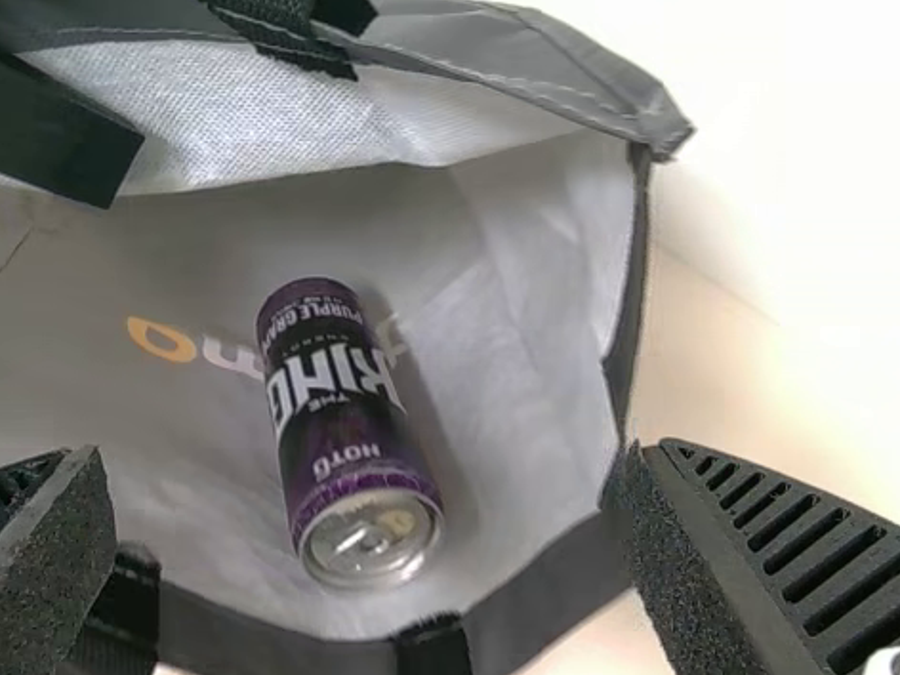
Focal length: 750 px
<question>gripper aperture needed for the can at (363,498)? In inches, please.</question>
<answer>2.0 in.</answer>
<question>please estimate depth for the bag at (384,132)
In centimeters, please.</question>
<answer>20.5 cm.</answer>
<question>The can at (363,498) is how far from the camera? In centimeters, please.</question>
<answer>26.0 cm.</answer>
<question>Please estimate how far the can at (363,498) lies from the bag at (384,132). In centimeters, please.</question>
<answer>12.0 cm.</answer>
